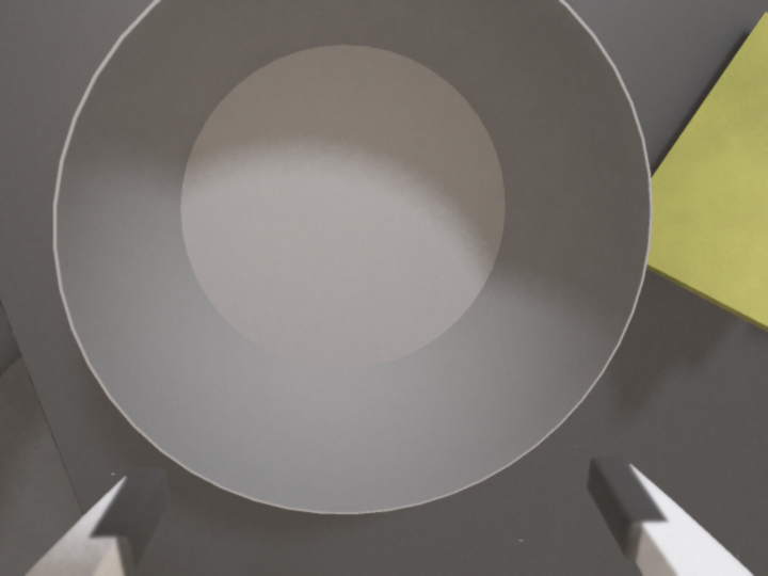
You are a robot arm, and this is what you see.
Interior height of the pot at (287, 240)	9.2 centimetres
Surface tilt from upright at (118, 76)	5 deg
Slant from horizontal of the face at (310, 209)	0 deg
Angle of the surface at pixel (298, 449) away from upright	11 deg
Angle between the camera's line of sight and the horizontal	70 deg
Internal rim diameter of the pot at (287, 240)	22.6 centimetres
